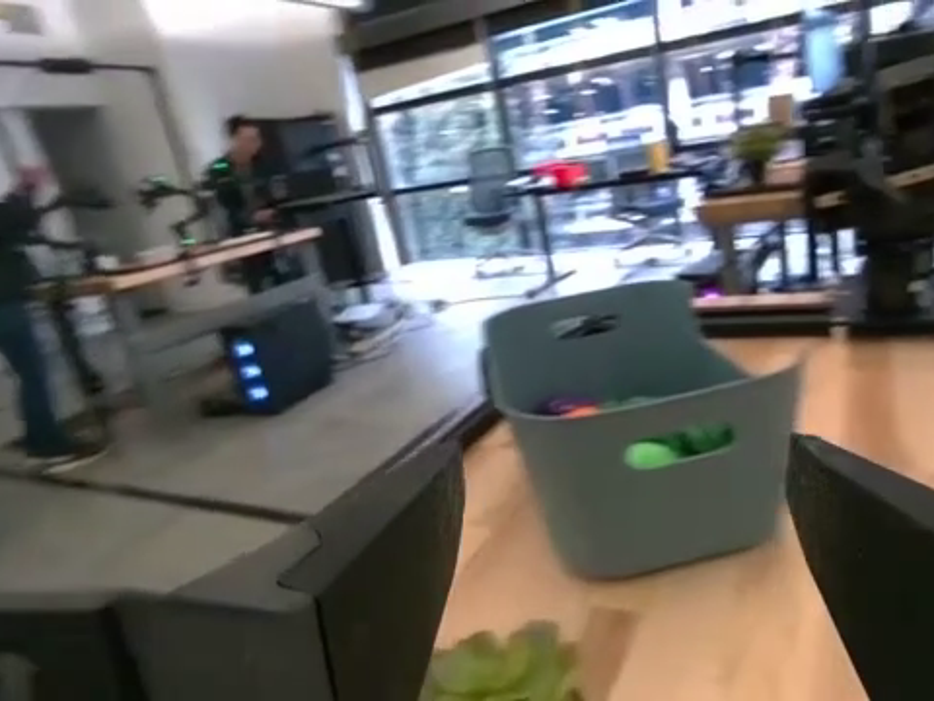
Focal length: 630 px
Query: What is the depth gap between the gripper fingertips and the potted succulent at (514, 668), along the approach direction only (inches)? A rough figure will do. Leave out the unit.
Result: 3
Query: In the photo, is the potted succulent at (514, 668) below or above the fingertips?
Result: below
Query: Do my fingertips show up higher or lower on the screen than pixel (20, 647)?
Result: higher
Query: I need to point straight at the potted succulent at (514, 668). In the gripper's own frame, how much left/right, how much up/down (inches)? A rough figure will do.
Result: 1 left / 5 down
